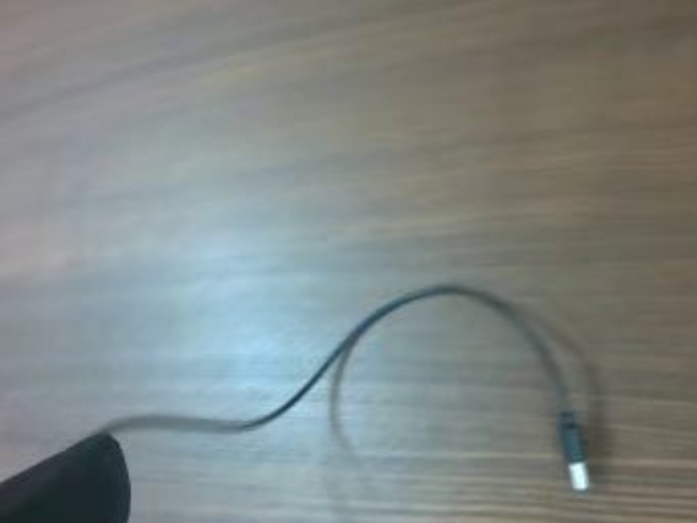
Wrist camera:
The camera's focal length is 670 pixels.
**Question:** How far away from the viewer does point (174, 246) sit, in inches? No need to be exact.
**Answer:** 19 in

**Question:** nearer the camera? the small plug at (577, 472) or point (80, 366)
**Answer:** the small plug at (577, 472)

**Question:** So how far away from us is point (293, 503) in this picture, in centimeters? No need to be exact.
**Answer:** 38 cm

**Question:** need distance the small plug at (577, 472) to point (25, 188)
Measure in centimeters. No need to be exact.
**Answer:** 47 cm

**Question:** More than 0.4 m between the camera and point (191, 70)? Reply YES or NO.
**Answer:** YES

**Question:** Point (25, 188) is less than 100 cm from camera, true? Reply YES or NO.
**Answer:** YES

